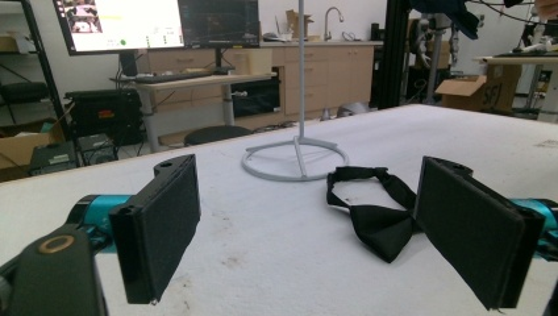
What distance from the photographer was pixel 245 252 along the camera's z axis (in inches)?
8.10

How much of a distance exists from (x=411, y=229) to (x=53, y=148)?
5.639 ft

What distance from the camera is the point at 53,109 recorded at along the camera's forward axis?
239.9 centimetres

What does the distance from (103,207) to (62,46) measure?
312.8cm

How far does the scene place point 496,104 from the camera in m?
2.112

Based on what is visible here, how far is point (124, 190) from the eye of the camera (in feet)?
1.001

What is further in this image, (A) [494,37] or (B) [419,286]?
(A) [494,37]

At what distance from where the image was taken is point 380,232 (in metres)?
0.205

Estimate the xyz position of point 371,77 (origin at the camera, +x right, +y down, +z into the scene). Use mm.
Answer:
(1157, -1016, 3576)

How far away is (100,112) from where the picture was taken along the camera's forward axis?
2.436 meters

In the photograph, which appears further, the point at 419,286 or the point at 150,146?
the point at 150,146

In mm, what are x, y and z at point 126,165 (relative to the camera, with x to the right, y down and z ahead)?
(-200, 9, 373)

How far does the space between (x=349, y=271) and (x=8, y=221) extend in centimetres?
29.5

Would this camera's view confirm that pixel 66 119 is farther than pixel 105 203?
Yes

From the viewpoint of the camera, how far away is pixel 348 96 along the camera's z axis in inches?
135.52

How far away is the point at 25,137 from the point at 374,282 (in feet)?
7.965

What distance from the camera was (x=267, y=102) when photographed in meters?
3.073
